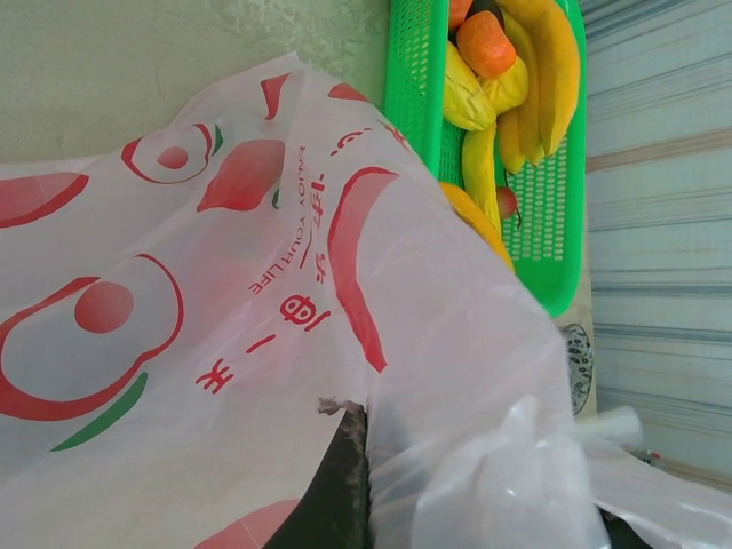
[request] Relative to the camera, is the spot at pixel column 585, row 386 nearer than the spot at pixel column 167, row 448?
[reply] nope
[request] From this vantage point, how far off is the spot at pixel column 181, row 353?
[reply] 26.7 centimeters, roughly.
[request] Is the spot at pixel column 252, row 260 nearer to the point the photo was taken from than the spot at pixel column 477, row 190?
[reply] yep
